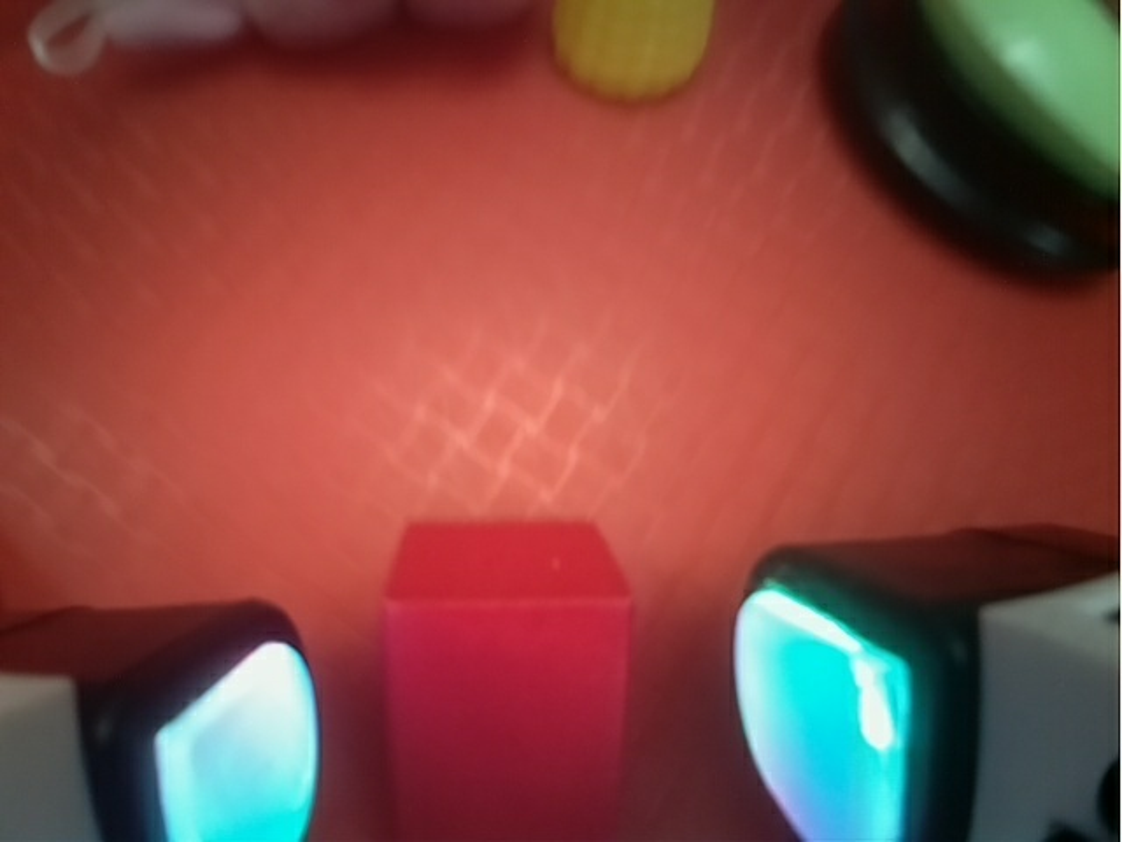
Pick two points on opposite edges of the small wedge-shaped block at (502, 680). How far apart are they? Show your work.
Actual size ≈ 2.8 cm
Opposite edges: (384, 680), (626, 680)
Apparent size = 626 - 384 = 242 px
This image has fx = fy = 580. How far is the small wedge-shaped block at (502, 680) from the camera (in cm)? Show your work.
Depth = focal length × actual size / apparent size = 580 × 2.8 / 242 = 6.7 cm
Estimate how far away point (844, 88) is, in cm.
12.0
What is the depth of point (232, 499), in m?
0.092
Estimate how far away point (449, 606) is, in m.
0.064
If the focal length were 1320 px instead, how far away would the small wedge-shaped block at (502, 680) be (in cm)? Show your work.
Depth = focal length × actual size / apparent size = 1320 × 2.8 / 242 = 15.3 cm
